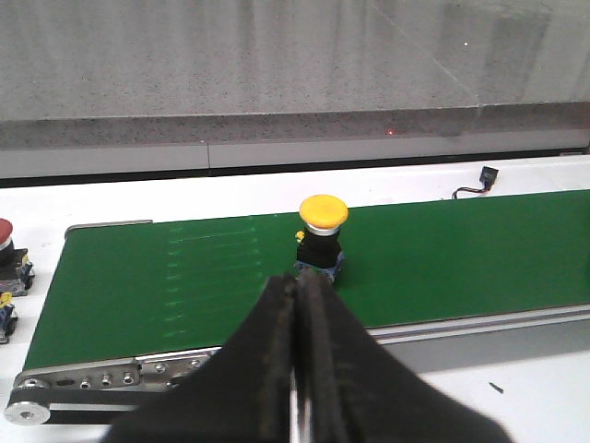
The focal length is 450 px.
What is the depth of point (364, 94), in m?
0.638
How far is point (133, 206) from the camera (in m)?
0.567
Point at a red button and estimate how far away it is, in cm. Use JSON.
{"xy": [5, 225], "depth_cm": 42.0}
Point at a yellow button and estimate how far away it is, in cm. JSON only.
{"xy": [324, 211], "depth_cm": 35.0}
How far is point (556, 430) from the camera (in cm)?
36.2
